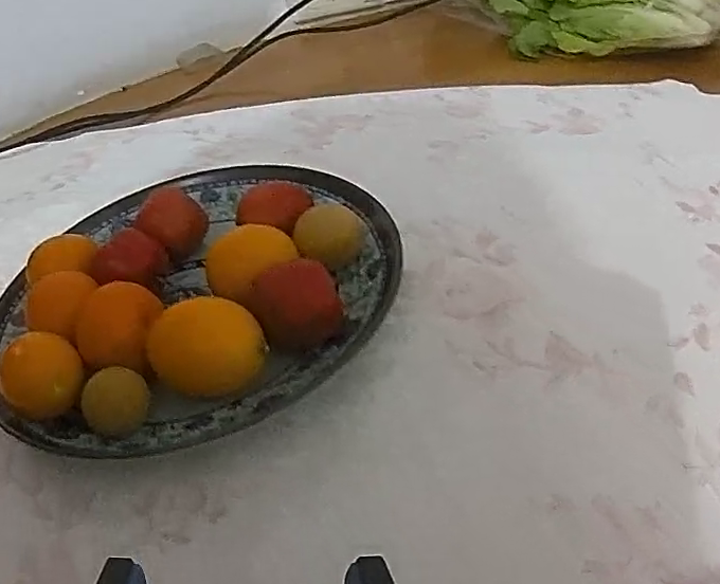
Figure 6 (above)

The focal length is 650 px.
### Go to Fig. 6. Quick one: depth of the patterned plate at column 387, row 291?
Approx. 226 mm

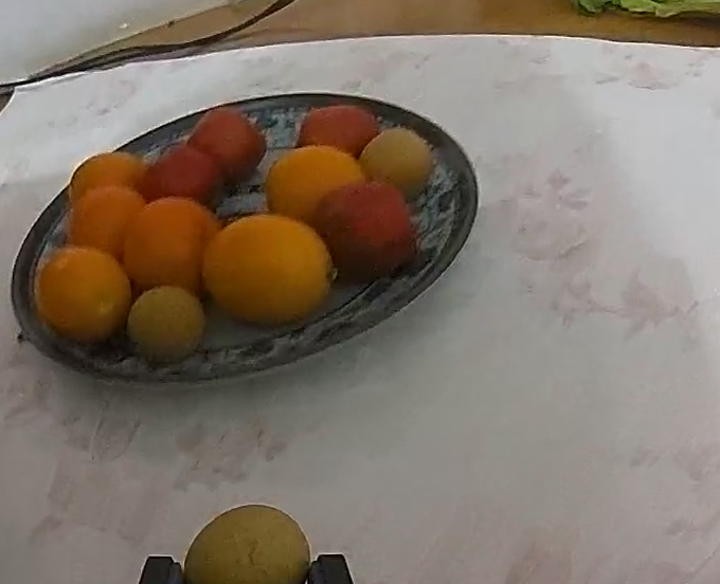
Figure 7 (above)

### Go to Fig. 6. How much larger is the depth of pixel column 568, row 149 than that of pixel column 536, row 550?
Approx. 161 mm

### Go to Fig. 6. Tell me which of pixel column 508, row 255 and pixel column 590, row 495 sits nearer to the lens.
Pixel column 590, row 495

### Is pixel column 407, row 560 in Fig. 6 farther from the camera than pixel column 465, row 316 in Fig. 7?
No

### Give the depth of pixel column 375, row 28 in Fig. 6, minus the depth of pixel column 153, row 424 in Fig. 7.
362 mm

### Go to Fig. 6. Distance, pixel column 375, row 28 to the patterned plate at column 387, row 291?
Approx. 400 mm

